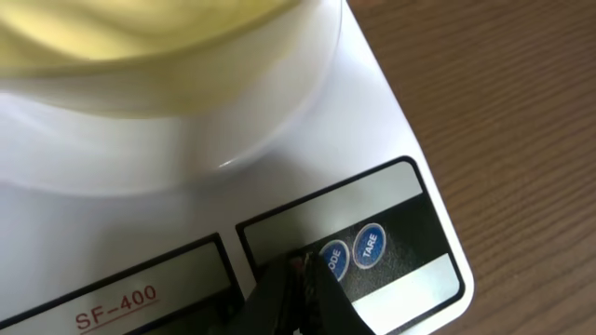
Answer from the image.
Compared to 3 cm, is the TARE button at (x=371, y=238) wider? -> no
